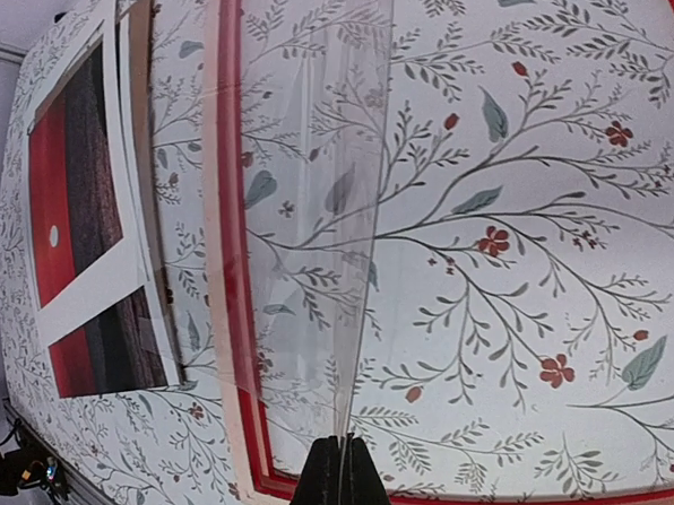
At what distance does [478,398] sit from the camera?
0.187 m

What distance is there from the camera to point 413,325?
204mm

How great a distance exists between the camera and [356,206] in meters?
0.219

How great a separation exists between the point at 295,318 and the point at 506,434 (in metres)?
0.142

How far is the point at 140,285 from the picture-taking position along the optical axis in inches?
11.72

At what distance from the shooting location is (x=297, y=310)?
9.26 inches

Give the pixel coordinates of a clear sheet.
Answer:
[310, 214]

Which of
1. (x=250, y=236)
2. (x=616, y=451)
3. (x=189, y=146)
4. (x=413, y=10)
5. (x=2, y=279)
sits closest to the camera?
(x=616, y=451)

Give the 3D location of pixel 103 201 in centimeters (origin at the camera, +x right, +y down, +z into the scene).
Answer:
(-22.9, -5.1, 32.9)

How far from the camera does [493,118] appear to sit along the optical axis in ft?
0.606

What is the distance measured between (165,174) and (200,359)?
152mm

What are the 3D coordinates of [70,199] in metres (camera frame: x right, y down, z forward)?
(-0.305, -0.062, 0.366)

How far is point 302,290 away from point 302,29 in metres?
0.178

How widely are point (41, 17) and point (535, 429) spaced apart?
86.6 centimetres

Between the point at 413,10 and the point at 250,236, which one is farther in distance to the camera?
the point at 250,236

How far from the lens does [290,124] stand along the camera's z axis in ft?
0.784

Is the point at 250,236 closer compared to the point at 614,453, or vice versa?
the point at 614,453

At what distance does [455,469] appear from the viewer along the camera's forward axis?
190 mm
